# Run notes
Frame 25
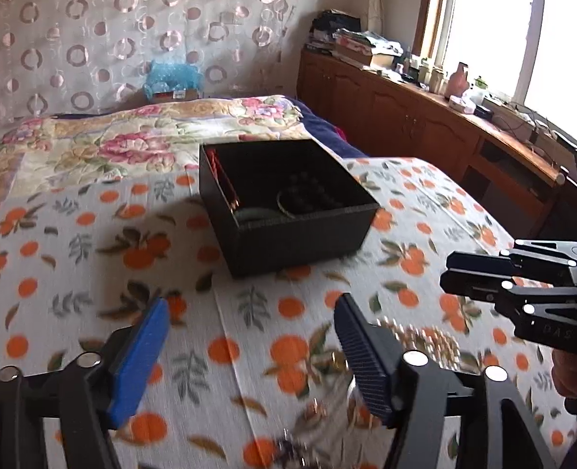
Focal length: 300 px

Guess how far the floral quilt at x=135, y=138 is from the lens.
Maybe 3.2 feet.

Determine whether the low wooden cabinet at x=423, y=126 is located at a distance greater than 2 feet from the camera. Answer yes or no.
yes

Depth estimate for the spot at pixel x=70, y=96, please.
Depth: 4.6 feet.

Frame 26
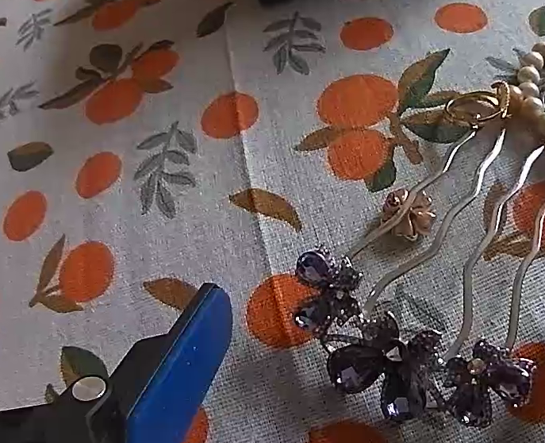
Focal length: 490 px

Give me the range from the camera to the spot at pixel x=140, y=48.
The camera is 0.7 feet from the spot at pixel x=140, y=48.

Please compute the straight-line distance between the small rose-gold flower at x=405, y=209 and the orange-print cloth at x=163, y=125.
About 0.3 feet.

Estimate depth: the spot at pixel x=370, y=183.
Somewhere near 0.5 feet.

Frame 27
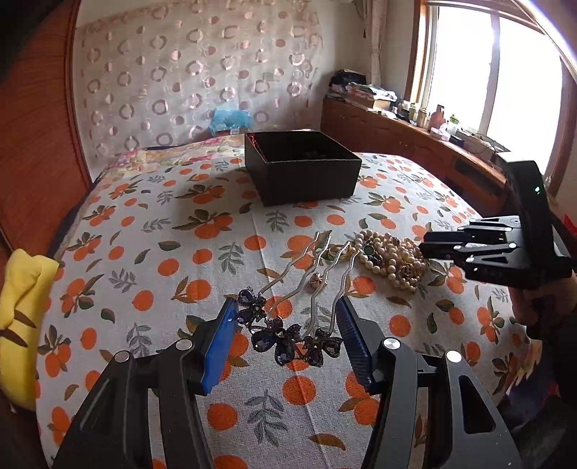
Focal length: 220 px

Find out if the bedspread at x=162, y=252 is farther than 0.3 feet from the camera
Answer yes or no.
yes

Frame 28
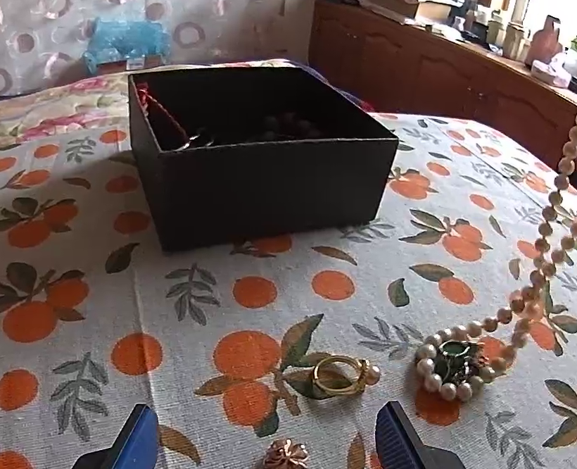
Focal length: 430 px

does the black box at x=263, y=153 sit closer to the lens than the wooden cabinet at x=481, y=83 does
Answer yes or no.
yes

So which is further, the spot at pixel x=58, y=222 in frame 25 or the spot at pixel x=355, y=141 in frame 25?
The spot at pixel x=355, y=141 in frame 25 is the farther one.

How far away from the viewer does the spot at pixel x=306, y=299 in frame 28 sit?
0.7 feet or so.

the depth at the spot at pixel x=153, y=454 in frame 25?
The depth is 0.4 feet.

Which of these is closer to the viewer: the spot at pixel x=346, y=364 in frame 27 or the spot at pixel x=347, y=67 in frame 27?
The spot at pixel x=346, y=364 in frame 27.

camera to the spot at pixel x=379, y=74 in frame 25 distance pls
The depth is 5.0 feet.

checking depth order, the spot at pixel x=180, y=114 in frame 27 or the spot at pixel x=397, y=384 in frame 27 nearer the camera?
the spot at pixel x=397, y=384 in frame 27

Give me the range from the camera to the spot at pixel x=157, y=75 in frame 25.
Roughly 5.4 feet from the viewpoint.

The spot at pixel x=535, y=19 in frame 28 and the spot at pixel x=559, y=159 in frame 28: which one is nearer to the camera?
Closer: the spot at pixel x=559, y=159 in frame 28

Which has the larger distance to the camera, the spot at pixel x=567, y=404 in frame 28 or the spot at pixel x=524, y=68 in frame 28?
It's the spot at pixel x=524, y=68 in frame 28.

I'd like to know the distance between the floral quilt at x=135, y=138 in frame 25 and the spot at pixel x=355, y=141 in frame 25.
Straight line: 4.4 feet.

